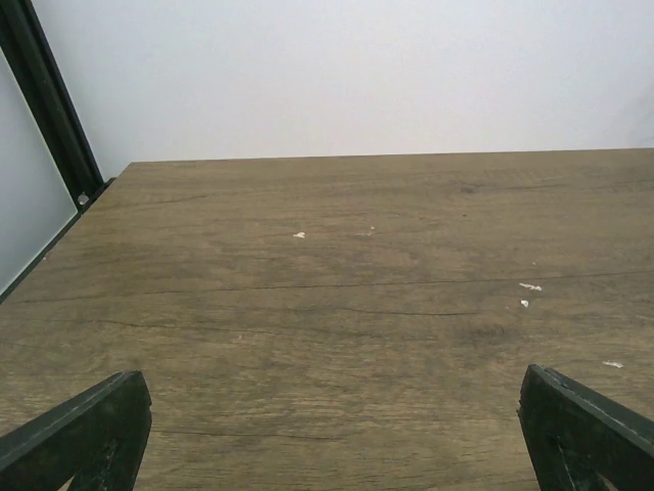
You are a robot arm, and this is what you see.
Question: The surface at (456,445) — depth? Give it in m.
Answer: 0.195m

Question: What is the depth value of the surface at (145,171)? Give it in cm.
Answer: 45.7cm

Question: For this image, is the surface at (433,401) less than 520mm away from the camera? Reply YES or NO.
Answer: YES

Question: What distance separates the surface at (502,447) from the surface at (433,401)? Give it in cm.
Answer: 3.8cm

